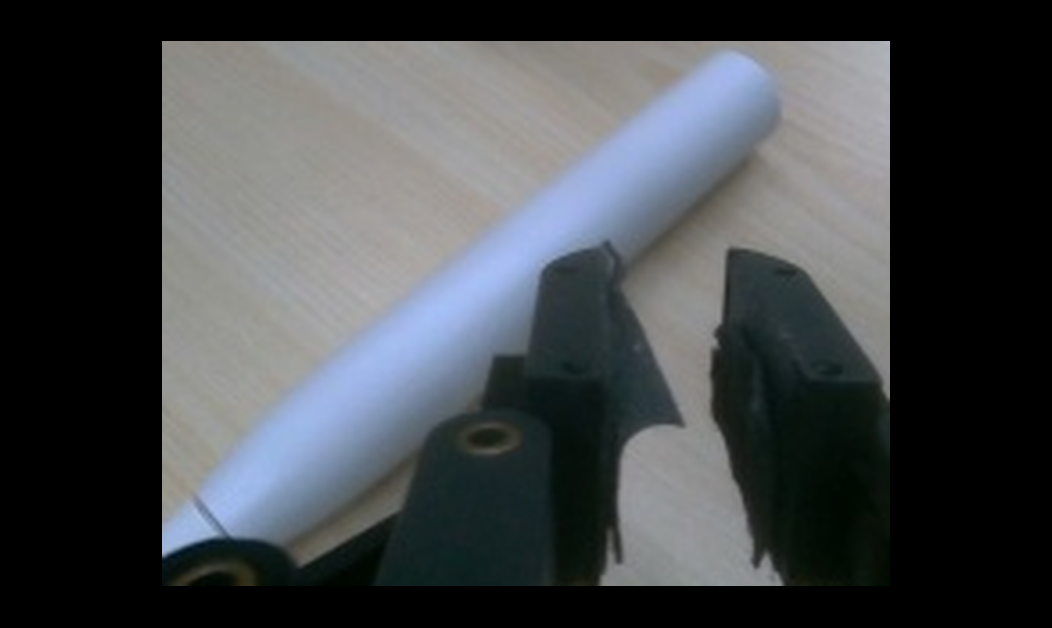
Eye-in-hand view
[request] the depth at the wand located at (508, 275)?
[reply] approx. 16.3 cm
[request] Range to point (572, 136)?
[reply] approx. 20.3 cm
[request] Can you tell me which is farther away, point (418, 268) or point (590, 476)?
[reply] point (418, 268)
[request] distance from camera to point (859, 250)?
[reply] approx. 18.0 cm
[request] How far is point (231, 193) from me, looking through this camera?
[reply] approx. 19.9 cm
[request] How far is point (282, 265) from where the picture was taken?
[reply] approx. 18.6 cm
